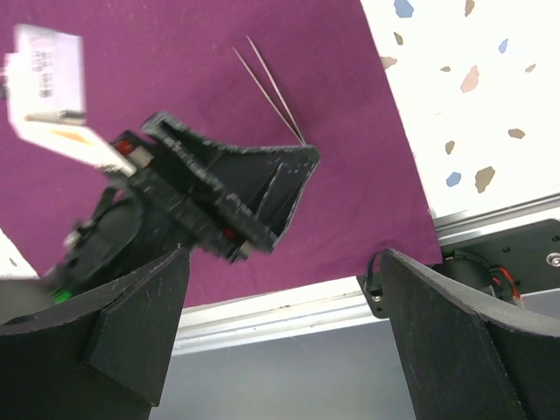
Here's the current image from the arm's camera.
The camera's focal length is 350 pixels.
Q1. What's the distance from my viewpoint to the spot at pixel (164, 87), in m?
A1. It's roughly 0.360 meters from the lens.

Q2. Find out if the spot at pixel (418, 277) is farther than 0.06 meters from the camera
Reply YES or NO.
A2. YES

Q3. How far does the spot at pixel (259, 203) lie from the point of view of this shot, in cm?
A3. Its depth is about 20.8 centimeters.

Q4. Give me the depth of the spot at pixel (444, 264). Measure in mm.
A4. Around 337 millimeters.

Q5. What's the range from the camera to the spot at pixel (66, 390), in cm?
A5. 6.8 centimeters, roughly.

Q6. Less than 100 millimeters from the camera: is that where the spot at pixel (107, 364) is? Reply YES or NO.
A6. YES

